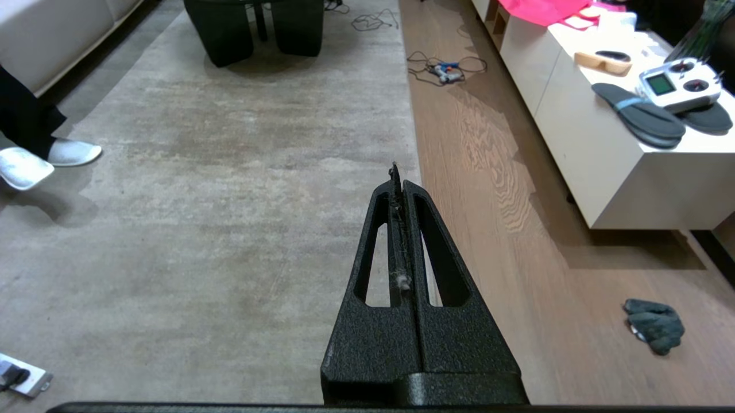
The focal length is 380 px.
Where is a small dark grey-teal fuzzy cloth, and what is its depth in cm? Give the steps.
Pixel: (654, 319)
Edges: (640, 333), (671, 307)
Apparent size = √((671 - 640)² + (333 - 307)²) = 40 px
Real size ≈ 10.4 cm
Distance = focal length · real size / apparent size = 380 · 10.4 / 40 = 98.8 cm
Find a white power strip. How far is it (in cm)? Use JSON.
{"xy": [37, 383], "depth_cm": 85.9}
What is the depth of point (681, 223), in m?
1.099
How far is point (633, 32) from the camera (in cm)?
132.5
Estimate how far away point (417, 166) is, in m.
1.435
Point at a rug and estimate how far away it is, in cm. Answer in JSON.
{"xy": [180, 244], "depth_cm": 116.2}
